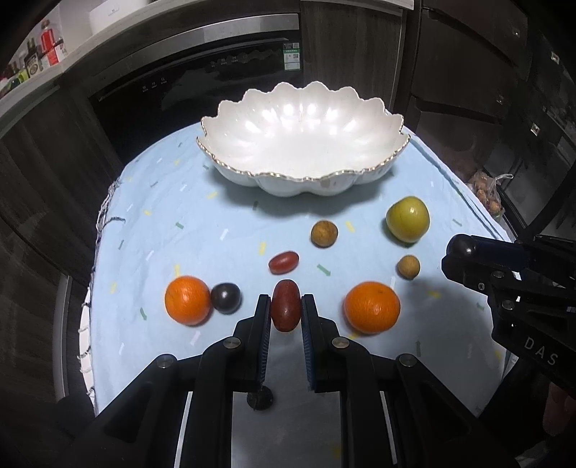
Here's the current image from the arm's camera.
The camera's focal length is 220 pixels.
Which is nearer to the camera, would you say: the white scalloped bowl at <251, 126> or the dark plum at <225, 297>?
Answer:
Closer: the dark plum
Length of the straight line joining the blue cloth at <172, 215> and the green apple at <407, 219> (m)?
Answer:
0.272m
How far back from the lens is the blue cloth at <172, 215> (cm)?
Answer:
Estimated at 26.0cm.
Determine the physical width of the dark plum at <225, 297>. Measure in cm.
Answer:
Looks like 2.7cm.
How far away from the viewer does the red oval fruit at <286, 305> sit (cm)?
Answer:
Depth: 11.1cm.
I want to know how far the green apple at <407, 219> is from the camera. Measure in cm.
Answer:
That's 18.9cm.
